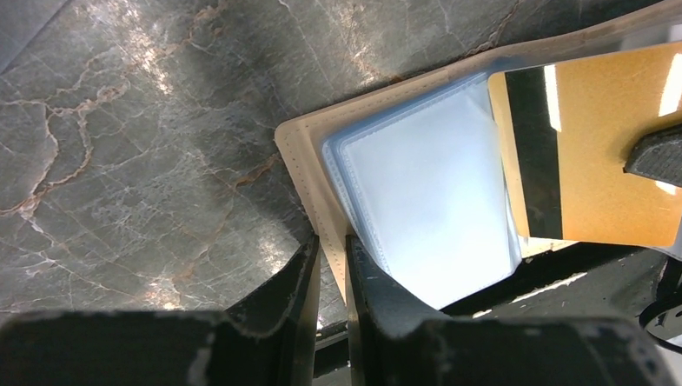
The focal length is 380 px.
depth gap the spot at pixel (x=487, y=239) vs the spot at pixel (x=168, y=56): 5.1 cm
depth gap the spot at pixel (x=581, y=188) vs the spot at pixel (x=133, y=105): 2.4 cm
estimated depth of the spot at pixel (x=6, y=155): 10.7 cm
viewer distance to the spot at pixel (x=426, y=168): 13.3 cm
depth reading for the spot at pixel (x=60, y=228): 12.3 cm
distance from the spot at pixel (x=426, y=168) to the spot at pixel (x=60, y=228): 12.5 cm
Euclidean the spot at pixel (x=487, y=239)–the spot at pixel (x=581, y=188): 3.9 cm
